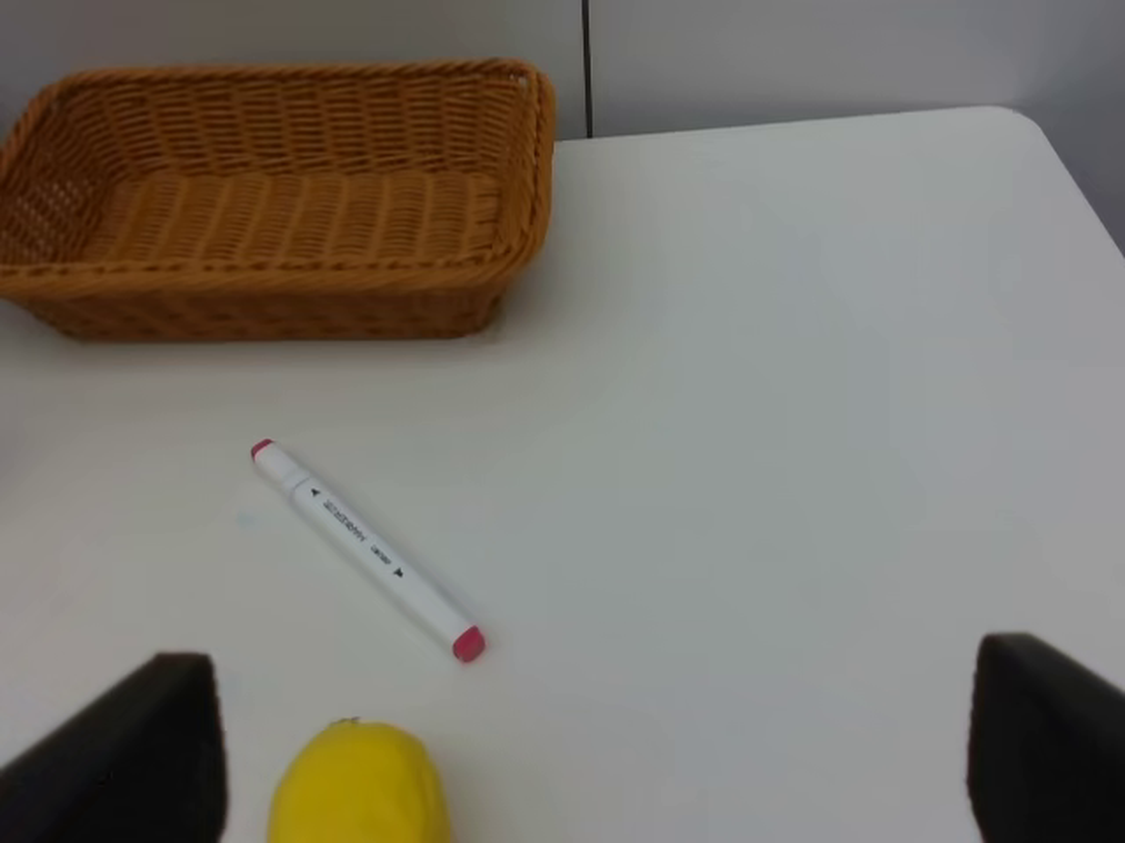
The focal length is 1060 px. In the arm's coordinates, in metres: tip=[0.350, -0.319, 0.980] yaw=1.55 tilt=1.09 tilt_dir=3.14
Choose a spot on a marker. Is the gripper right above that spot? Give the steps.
Marker: pixel (366, 548)
Where the gripper would land: below the picture
Gap right in the picture ~ -0.093 m
Gap up in the picture ~ 0.188 m
Picture right, in the arm's axes = (cos(yaw), sin(yaw)) = (cos(1.55), sin(1.55)) = (0.021, 1.000)
Picture up, in the arm's axes = (-sin(yaw), cos(yaw)) = (-1.000, 0.021)
Move = gap right * picture right + gap up * picture up = -0.093 * (0.021, 1.000) + 0.188 * (-1.000, 0.021) = (-0.190, -0.089) m
Goal = tip + move = (0.350, -0.319) + (-0.190, -0.089) = (0.160, -0.408) m
Length of the move = sqrt((-0.190)**2 + (-0.089)**2) = 0.210 m
Lined up (within 0.02 m)? 0.210 >= 0.02, so no
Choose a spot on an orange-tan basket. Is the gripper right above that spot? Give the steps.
Orange-tan basket: pixel (280, 299)
Where the gripper would land: below the picture
Gap right in the picture ~ -0.144 m
Gap up in the picture ~ 0.314 m
Picture right, in the arm's axes = (cos(yaw), sin(yaw)) = (cos(1.55), sin(1.55)) = (0.021, 1.000)
Picture up, in the arm's axes = (-sin(yaw), cos(yaw)) = (-1.000, 0.021)
Move = gap right * picture right + gap up * picture up = -0.144 * (0.021, 1.000) + 0.314 * (-1.000, 0.021) = (-0.317, -0.137) m
Goal = tip + move = (0.350, -0.319) + (-0.317, -0.137) = (0.033, -0.456) m
Length of the move = sqrt((-0.317)**2 + (-0.137)**2) = 0.345 m
Lined up (within 0.02 m)? 0.345 >= 0.02, so no
